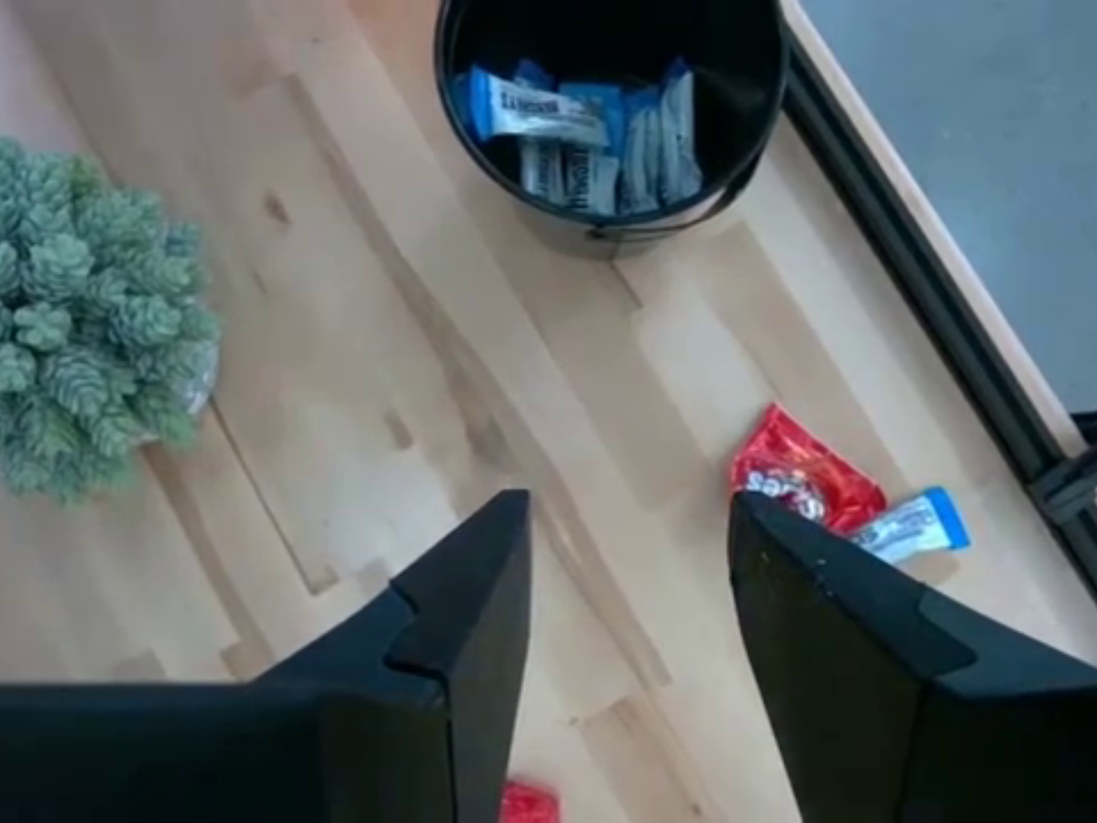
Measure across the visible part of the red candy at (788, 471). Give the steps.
Actual size ≈ 7.2 cm
Opposite edges: (748, 440), (857, 527)
Apparent size = √((857 - 748)² + (527 - 440)²) = 139 px
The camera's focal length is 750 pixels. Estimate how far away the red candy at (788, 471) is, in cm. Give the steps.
Depth = focal length · actual size / apparent size = 750 · 7.2 / 139 = 38.8 cm
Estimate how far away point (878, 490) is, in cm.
39.2
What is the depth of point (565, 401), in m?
0.405
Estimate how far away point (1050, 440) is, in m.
0.381
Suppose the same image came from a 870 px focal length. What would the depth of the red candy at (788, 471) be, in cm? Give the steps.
Depth = focal length · actual size / apparent size = 870 · 7.2 / 139 = 45.1 cm
